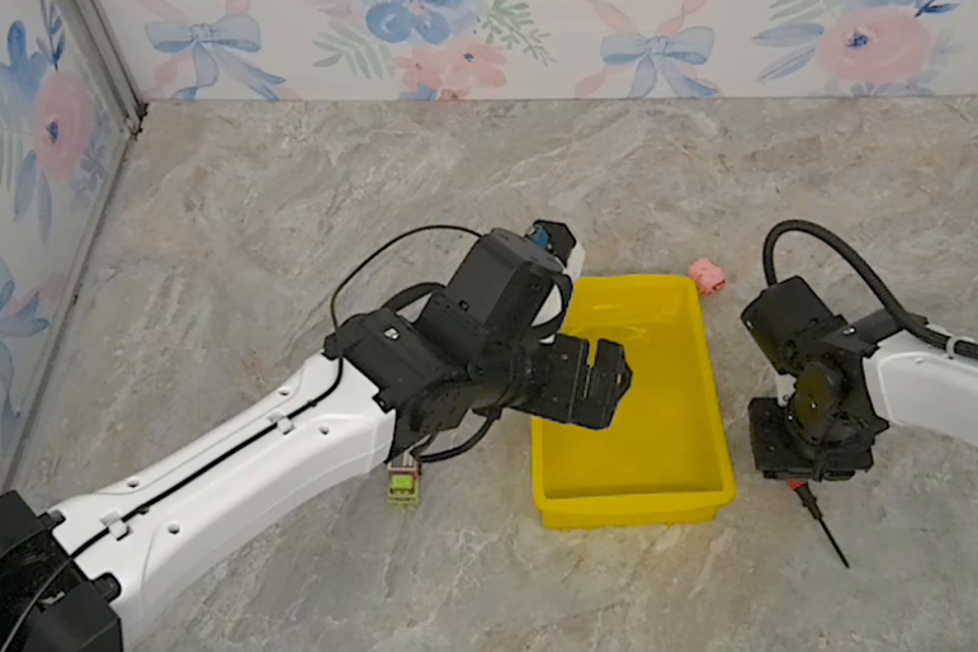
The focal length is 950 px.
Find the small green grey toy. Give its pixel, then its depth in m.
(405, 472), 0.889 m
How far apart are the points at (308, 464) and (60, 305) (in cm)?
73.1
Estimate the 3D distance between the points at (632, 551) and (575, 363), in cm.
27.1
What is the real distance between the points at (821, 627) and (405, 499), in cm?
39.1
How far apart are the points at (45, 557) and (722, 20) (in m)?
0.94
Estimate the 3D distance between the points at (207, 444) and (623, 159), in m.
0.76
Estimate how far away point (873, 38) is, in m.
1.18
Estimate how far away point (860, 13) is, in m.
1.15
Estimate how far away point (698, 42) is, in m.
1.18
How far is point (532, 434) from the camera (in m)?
0.87
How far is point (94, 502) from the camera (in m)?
0.46
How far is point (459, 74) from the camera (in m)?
1.23
